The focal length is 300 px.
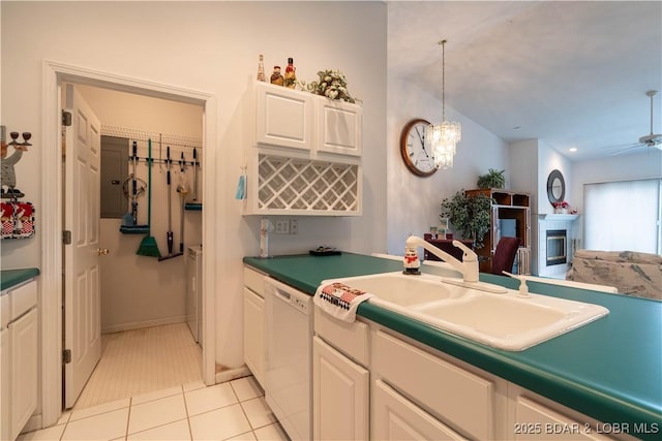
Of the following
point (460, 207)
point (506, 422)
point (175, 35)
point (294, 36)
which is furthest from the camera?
point (460, 207)

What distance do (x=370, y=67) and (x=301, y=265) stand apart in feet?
6.62

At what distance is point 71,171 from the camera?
183cm

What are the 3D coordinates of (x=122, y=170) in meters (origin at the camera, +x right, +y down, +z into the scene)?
(-2.20, -0.52, 3.19)

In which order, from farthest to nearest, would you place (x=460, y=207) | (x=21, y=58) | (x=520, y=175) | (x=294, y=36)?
(x=520, y=175) → (x=460, y=207) → (x=294, y=36) → (x=21, y=58)

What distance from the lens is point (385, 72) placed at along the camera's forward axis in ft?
9.37

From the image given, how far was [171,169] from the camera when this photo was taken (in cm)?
343

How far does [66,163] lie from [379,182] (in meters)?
2.24

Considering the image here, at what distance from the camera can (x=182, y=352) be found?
269 cm

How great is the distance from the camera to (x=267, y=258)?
2.13 m

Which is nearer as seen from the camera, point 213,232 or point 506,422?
point 506,422

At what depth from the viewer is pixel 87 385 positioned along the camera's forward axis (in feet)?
6.88

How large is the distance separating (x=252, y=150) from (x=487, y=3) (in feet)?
9.75

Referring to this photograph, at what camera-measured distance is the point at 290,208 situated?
2.12 metres

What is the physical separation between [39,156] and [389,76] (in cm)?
429

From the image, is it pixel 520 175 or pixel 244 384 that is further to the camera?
pixel 520 175

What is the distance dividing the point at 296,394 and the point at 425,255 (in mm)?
2841

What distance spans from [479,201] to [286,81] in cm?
403

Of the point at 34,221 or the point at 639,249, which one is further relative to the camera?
the point at 639,249

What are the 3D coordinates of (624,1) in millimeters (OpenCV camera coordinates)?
(2786, -2083, 2879)

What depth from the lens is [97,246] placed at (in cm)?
240

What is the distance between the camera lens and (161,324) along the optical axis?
336 cm

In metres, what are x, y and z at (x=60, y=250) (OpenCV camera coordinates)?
(-1.57, 0.17, 1.76)
